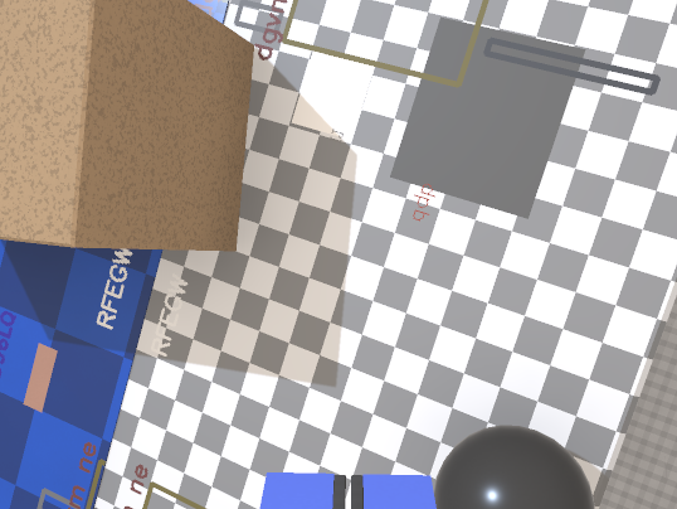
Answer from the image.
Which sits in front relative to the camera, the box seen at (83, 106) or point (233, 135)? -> The box seen at (83, 106) is nearer.
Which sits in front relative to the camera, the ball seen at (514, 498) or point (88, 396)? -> The ball seen at (514, 498) is nearer.
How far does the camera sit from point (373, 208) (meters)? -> Estimated at 0.250 meters.
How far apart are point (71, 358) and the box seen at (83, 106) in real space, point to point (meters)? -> It's about 0.145 meters.
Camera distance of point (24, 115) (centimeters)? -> Its depth is about 18.3 centimeters.
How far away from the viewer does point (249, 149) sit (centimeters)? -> The camera is 26.5 centimeters from point (249, 149).
